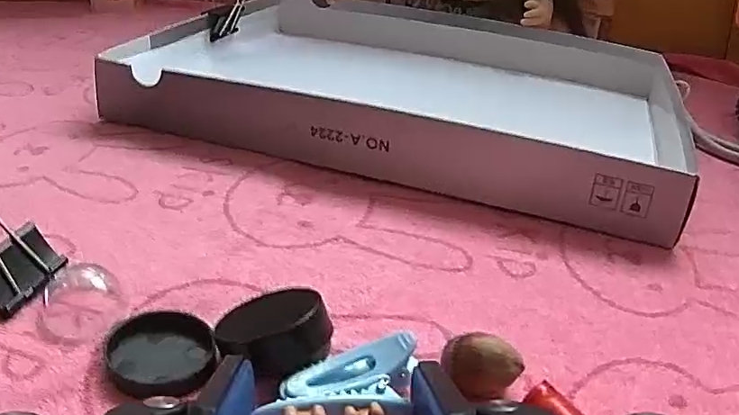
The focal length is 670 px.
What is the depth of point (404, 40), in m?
0.499
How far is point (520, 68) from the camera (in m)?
0.472
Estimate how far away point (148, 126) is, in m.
0.342
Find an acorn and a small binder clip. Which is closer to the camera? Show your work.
Acorn: at (480, 364), depth ≈ 18.0 cm
Small binder clip: at (14, 270), depth ≈ 21.2 cm
Comparison: 18.0 < 21.2
Closer: acorn
